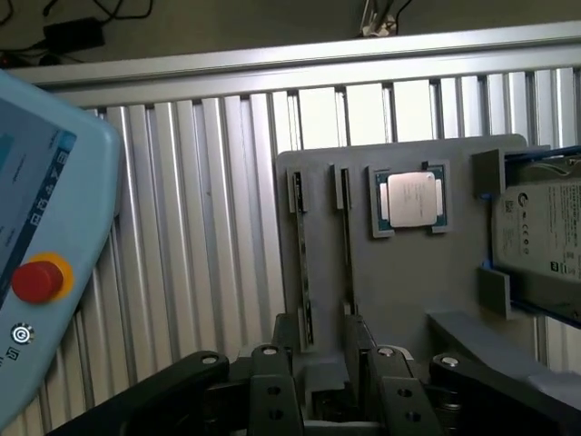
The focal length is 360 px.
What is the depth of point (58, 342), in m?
0.281
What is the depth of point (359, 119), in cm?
30.0
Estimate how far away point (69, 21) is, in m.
1.123
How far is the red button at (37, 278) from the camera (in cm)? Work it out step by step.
Actual span ≈ 2.9 cm
Edges: (37, 262), (37, 302)
Span in pixels = 302 - 262 = 40 px
Depth = focal length * actual span / span in pixels = 360 * 2.9 / 40 = 26.1 cm
